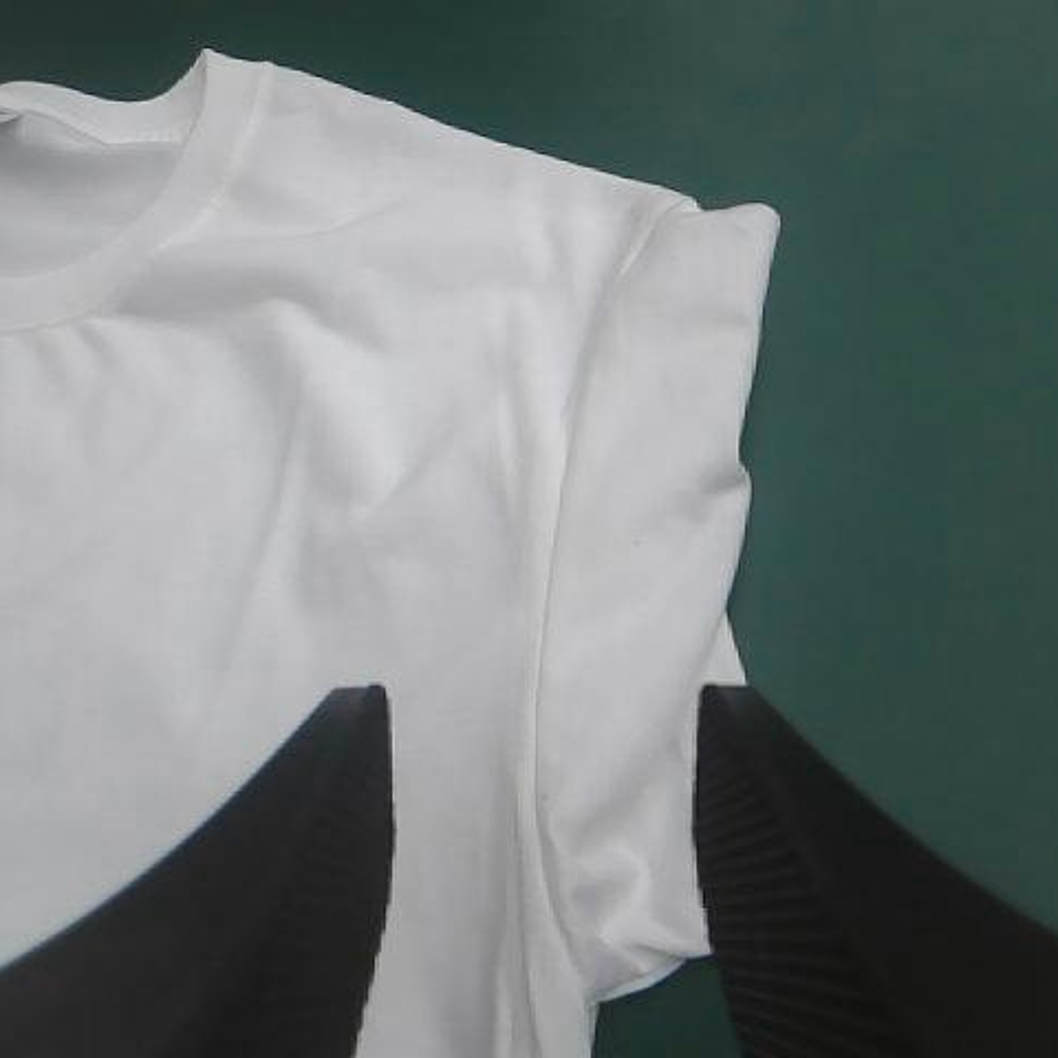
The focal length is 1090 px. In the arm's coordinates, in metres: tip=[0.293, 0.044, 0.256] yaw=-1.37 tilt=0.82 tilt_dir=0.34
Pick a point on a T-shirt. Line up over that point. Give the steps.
T-shirt: at (646, 552)
Where the gripper would land: (609, 894)
Offset right in the picture ≈ 0.012 m
Offset up in the picture ≈ 0.088 m
Picture right, in the arm's axes = (cos(yaw), sin(yaw)) = (cos(-1.37), sin(-1.37)) = (0.199, -0.980)
Picture up, in the arm's axes = (-sin(yaw), cos(yaw)) = (0.980, 0.199)
Move = offset right × picture right + offset up × picture up = 0.012 × (0.199, -0.980) + 0.088 × (0.980, 0.199) = (0.089, 0.006) m
New position = tip + move = (0.293, 0.044) + (0.089, 0.006) = (0.382, 0.050) m
Length of the move = √(0.089² + 0.006²) = 0.089 m
Lined up to begin with (within 0.02 m)? 0.089 ≥ 0.02, so no
